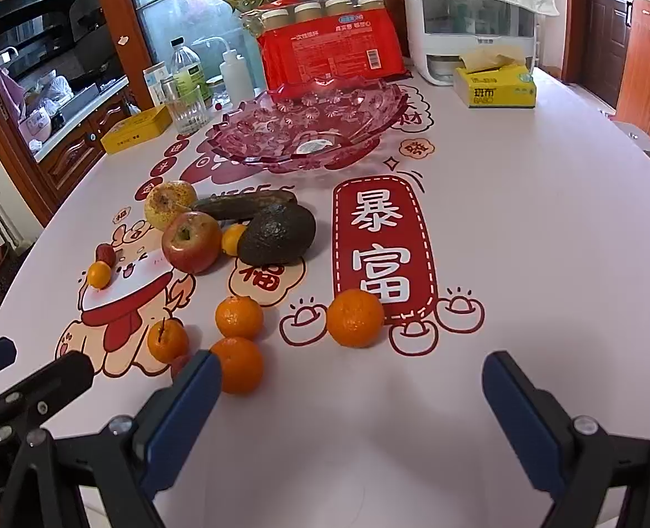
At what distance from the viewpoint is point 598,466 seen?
4.7 cm

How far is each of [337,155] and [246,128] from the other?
0.202 metres

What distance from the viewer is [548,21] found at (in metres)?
2.130

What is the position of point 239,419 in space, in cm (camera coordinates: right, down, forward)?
(-6.8, 12.1, 23.9)

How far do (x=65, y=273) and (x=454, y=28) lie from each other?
2.573 ft

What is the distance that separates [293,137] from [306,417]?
42.8cm

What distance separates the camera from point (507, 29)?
0.464 metres

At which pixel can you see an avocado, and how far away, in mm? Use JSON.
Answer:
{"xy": [277, 233], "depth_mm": 310}

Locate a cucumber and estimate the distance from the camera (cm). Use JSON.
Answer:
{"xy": [241, 205], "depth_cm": 36.9}

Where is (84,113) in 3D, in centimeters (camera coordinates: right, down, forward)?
(-127.4, -76.4, 131.4)

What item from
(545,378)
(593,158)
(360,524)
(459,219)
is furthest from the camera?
(593,158)

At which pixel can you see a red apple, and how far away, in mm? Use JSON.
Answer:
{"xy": [192, 240], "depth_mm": 321}

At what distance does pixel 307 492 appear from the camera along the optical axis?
195 mm

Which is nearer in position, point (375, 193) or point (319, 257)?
point (319, 257)

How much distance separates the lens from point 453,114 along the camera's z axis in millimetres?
493

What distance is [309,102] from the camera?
1.711 feet

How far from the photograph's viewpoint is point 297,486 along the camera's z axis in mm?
199

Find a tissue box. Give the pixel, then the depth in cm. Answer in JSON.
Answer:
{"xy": [495, 84], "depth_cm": 45.9}

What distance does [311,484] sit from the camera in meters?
0.198

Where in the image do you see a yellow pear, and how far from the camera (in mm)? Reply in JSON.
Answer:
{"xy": [170, 202], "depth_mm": 381}

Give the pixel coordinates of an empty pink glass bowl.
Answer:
(312,126)

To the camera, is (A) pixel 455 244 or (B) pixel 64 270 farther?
(B) pixel 64 270

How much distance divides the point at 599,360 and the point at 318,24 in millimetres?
681
